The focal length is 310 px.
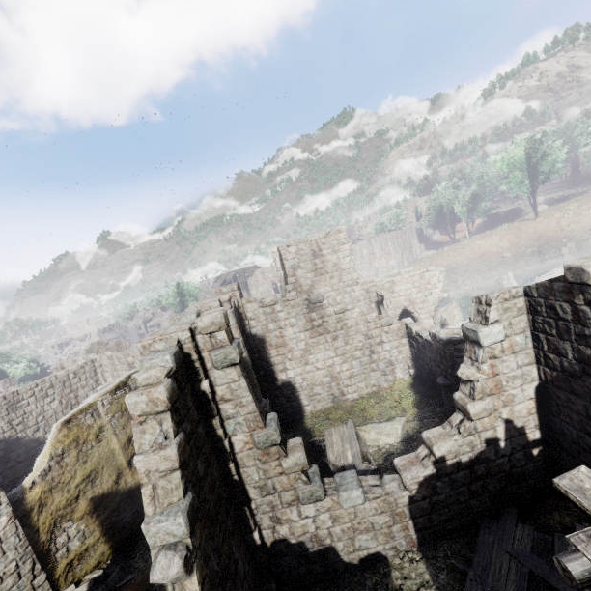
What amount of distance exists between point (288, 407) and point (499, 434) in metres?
11.3

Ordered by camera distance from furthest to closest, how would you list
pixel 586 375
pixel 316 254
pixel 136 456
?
1. pixel 316 254
2. pixel 586 375
3. pixel 136 456

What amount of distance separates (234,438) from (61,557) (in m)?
9.20

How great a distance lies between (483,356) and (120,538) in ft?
50.2

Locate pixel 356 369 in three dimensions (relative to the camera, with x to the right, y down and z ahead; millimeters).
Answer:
(3512, 4262, 17724)

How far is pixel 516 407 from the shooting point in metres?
8.49

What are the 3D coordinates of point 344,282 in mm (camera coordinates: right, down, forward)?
(3430, -892, 21857)

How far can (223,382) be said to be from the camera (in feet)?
26.0

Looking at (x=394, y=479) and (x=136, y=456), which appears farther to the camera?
(x=394, y=479)

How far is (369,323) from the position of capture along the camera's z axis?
17.5 metres

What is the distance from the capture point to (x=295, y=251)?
21749mm

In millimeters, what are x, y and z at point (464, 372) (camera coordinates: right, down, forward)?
(4653, 2132, 8571)

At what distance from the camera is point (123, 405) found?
13.3 meters

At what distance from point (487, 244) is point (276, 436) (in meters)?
51.9

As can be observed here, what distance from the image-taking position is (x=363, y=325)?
17498 mm

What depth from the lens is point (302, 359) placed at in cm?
1746

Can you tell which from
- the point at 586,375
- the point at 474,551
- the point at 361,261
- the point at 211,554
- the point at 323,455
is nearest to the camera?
the point at 211,554

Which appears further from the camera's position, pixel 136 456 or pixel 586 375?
pixel 586 375

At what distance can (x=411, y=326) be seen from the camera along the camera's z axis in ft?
54.3

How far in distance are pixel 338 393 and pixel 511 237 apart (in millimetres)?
44123

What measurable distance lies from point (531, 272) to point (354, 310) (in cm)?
3349

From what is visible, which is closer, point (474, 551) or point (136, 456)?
point (136, 456)

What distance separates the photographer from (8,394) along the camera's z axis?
17.5m
